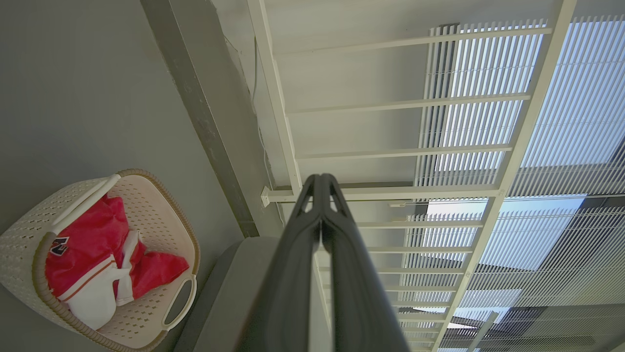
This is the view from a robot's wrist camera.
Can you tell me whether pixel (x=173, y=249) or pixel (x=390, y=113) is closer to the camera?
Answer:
pixel (x=173, y=249)
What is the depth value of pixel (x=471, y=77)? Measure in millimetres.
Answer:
813
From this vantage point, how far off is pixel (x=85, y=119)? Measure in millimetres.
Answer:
433
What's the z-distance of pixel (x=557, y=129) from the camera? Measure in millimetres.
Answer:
952
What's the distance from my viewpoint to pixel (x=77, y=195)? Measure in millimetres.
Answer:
318
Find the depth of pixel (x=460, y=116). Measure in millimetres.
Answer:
865
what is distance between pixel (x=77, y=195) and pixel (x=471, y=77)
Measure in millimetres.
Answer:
1075
